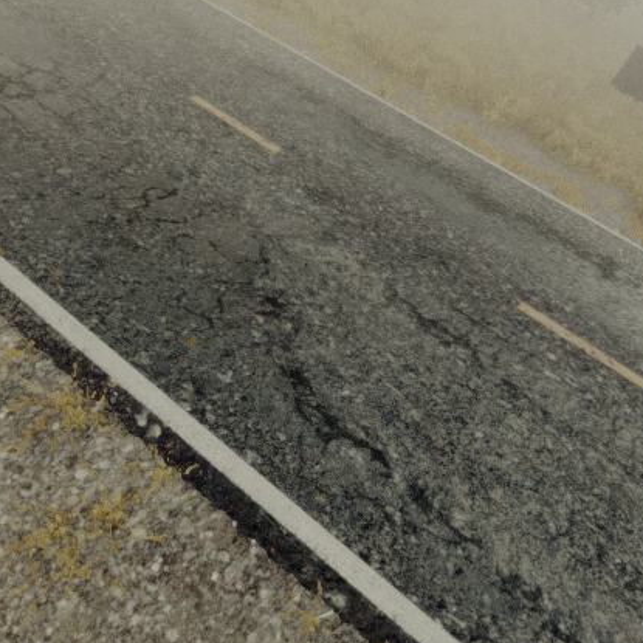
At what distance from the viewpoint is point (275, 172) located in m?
5.98

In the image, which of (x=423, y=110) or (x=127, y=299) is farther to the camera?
(x=423, y=110)

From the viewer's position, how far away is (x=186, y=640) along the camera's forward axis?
2.85m

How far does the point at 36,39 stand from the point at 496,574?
7.98m

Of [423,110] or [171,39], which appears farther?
[423,110]

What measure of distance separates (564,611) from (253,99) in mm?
6883

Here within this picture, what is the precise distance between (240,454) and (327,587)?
1025 mm

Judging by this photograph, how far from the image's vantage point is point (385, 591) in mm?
3256

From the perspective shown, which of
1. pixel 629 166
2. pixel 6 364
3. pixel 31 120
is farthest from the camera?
pixel 629 166

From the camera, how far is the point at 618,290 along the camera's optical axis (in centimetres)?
673

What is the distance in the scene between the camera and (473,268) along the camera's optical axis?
19.4 feet

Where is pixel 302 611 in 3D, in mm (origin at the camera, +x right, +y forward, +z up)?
(-123, 3040, -1756)

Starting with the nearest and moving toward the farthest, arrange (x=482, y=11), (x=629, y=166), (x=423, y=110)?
(x=423, y=110), (x=629, y=166), (x=482, y=11)

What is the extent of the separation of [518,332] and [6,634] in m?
4.92

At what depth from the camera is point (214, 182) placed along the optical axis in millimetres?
5470

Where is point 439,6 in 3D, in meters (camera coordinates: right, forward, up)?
(3.66, 15.65, 9.91)

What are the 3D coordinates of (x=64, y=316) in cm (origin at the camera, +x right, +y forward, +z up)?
(-204, 381, 4)

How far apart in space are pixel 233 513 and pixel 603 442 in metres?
3.42

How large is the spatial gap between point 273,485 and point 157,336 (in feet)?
4.93

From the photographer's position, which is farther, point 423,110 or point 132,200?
point 423,110

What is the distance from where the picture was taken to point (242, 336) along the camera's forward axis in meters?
4.19

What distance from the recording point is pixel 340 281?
5016mm

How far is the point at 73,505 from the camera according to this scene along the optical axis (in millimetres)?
3103
